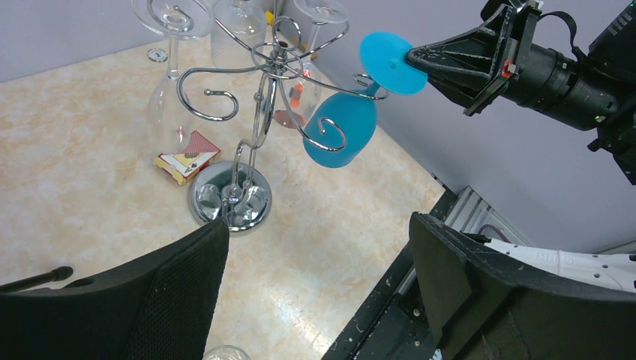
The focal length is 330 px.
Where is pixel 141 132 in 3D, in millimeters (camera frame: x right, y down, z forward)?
(-337, -88, 596)

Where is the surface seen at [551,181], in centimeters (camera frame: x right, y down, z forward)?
(50.8, 0.2, 71.4)

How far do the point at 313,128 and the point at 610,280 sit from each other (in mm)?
426

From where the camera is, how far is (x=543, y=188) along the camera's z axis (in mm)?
735

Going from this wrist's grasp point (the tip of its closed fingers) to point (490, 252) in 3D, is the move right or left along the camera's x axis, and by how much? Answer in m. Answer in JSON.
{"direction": "right", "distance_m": 0.051}

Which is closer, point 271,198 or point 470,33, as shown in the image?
point 470,33

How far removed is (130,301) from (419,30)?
795 millimetres

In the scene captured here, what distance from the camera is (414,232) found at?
14.2 cm

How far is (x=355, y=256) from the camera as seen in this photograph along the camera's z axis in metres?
0.630

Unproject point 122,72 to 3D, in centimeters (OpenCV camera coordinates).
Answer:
(-40.5, -21.7, 64.8)

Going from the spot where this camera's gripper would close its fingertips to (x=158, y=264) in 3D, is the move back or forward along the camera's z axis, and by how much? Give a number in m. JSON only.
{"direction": "back", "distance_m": 0.060}

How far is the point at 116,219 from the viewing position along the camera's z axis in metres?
0.506

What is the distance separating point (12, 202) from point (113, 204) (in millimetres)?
126

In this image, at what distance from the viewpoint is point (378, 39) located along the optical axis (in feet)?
1.037

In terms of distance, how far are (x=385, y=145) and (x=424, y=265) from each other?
71.6cm

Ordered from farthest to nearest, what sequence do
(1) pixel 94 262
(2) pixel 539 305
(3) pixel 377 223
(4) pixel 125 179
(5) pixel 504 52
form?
(3) pixel 377 223 > (4) pixel 125 179 > (1) pixel 94 262 > (5) pixel 504 52 > (2) pixel 539 305

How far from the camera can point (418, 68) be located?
32.1 centimetres

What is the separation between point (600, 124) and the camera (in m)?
0.323

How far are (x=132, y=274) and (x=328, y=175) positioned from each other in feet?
2.070

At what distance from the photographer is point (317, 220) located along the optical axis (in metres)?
0.641

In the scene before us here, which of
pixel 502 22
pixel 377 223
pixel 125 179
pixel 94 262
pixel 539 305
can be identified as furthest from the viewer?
pixel 377 223

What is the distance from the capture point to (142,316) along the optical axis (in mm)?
76

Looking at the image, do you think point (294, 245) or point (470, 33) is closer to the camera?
point (470, 33)

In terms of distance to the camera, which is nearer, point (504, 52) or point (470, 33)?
point (504, 52)

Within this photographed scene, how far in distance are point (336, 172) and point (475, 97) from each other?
419 mm

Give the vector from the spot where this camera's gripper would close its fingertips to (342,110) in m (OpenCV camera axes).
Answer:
(0.023, -0.104, 0.249)

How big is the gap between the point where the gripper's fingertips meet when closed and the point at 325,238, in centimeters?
48.6
